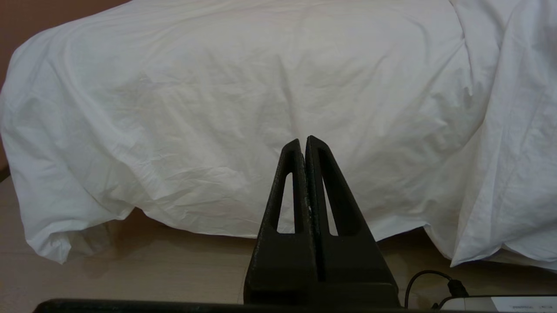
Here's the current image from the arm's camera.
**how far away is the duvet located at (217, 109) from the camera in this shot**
Maybe 53.2 cm.

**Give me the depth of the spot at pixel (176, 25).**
Close to 61.3 cm.

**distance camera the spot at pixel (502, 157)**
Approximately 46.0 cm.

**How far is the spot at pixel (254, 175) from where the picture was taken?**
54.7 cm from the camera.

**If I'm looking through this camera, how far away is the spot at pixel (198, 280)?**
Roughly 79.3 cm.

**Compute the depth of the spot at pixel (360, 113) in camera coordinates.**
49.2 cm from the camera.

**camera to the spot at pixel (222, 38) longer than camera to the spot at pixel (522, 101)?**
Yes.

